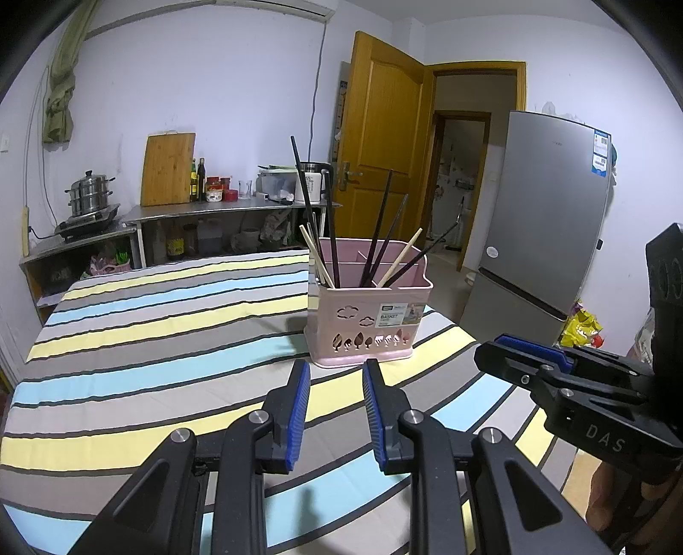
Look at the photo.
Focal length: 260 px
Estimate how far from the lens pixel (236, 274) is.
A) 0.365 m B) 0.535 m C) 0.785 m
B) 0.535 m
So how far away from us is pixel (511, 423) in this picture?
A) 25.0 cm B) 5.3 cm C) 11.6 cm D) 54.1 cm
A) 25.0 cm
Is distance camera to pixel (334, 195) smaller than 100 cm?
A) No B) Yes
A) No
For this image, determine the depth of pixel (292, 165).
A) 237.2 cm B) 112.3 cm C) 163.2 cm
C) 163.2 cm
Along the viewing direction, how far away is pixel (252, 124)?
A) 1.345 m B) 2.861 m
A) 1.345 m
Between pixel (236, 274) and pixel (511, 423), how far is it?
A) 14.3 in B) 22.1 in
B) 22.1 in
